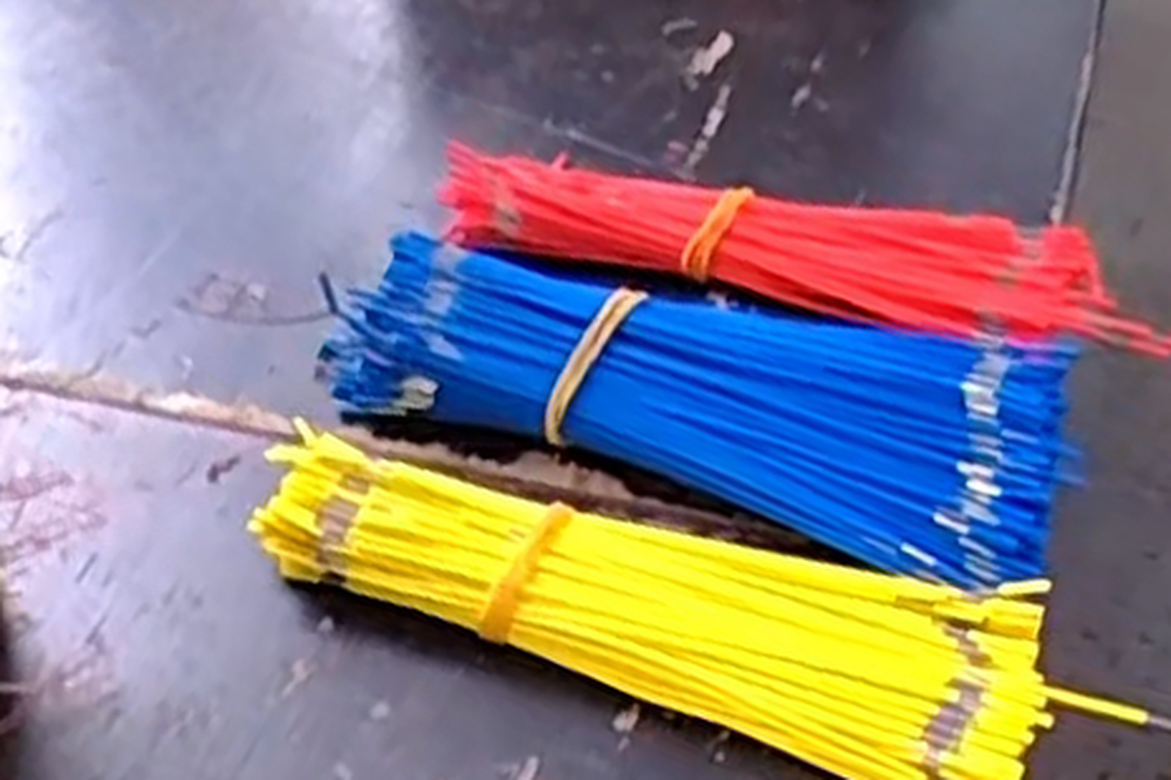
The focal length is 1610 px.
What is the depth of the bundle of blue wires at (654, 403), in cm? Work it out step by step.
Edges: (323, 345), (1066, 476)
Real size ≈ 25.2 cm
Apparent size = √((1066 - 323)² + (476 - 345)²) = 754 px
Distance from the camera = focal length · real size / apparent size = 1610 · 25.2 / 754 = 53.8 cm
